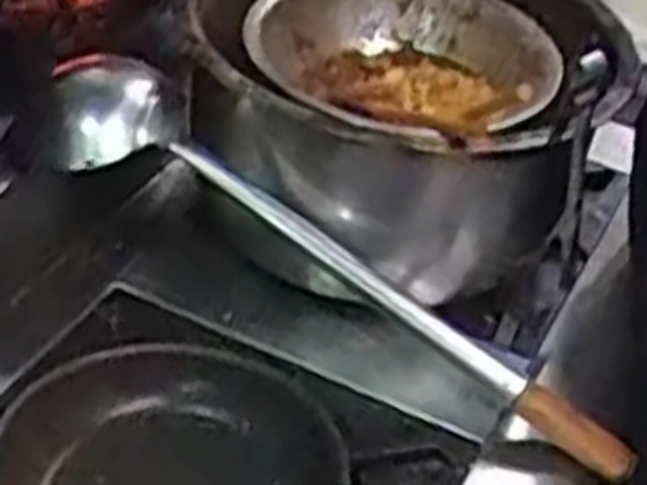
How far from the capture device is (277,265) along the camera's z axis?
97.3cm

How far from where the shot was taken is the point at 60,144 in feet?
2.946

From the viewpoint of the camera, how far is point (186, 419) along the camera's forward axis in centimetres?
82.8

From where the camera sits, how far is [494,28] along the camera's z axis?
1.021 m

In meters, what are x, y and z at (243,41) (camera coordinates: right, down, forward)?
(-0.057, -0.143, 0.914)

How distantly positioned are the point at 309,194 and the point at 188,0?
171 millimetres

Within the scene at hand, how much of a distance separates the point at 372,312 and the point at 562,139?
0.186 m

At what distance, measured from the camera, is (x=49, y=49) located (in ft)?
3.428

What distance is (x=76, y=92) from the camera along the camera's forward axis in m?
0.901

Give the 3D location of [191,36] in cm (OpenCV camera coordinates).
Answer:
(-9.5, -14.7, 92.2)

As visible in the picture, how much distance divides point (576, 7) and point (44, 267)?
1.482ft

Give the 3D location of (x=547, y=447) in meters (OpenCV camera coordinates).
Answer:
(0.158, 0.145, 0.894)

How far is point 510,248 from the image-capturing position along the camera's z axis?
950mm

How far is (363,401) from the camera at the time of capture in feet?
2.953

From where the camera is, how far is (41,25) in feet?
3.413
